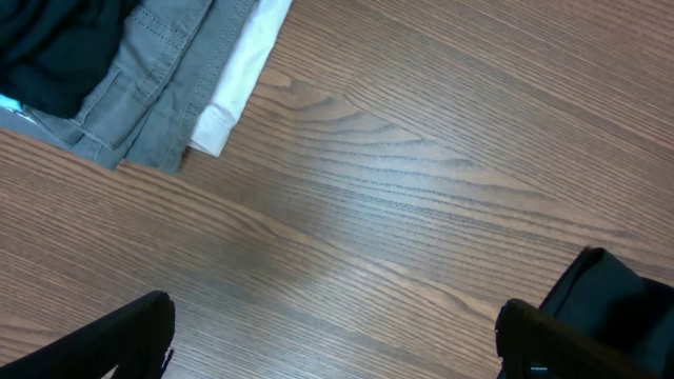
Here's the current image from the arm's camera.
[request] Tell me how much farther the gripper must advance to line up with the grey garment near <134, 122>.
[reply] 16.5 cm
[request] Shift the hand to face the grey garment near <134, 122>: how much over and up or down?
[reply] left by 14.3 cm, up by 1.0 cm
